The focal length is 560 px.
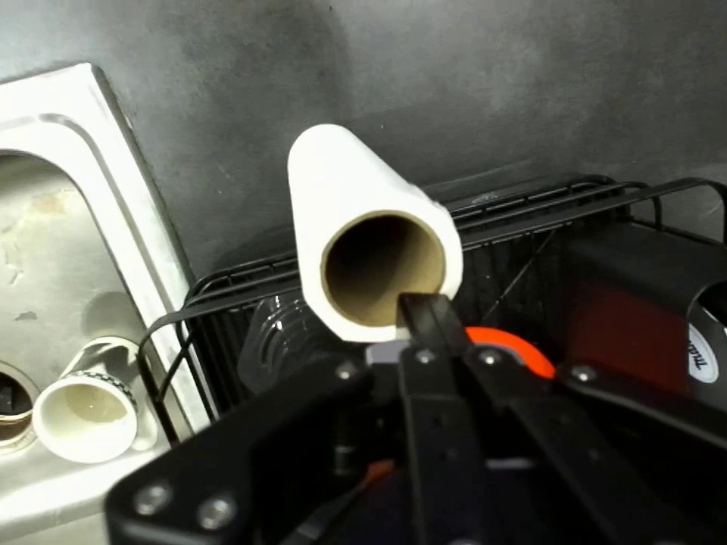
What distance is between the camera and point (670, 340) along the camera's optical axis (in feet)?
0.885

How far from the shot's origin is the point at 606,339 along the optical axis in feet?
1.041

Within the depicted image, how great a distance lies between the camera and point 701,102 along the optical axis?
1.291 feet

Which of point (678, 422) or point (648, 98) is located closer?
point (678, 422)

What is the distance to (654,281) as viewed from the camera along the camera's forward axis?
27.7cm

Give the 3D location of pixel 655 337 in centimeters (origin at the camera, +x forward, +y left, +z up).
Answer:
(28.0, -14.1, -3.1)

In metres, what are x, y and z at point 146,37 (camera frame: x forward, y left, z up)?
(0.328, 0.131, 0.142)

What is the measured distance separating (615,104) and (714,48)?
7.0 cm

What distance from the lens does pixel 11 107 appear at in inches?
12.95

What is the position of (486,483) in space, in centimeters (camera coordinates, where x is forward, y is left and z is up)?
(8.2, -1.8, -3.1)

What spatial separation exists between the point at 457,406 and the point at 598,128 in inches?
13.49

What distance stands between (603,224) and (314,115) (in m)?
0.190

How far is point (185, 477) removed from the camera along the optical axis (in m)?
0.086

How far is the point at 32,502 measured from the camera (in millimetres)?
577

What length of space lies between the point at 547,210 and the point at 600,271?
48mm

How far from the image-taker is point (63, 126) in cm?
33.7

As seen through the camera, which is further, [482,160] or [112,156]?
[482,160]

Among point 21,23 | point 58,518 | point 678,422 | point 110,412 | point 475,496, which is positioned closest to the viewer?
point 475,496

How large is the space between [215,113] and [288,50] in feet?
0.198

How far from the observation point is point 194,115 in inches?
13.69

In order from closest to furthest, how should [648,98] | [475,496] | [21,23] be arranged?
[475,496]
[21,23]
[648,98]

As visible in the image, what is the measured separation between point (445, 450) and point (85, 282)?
51.1 centimetres

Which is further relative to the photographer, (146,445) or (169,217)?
(146,445)
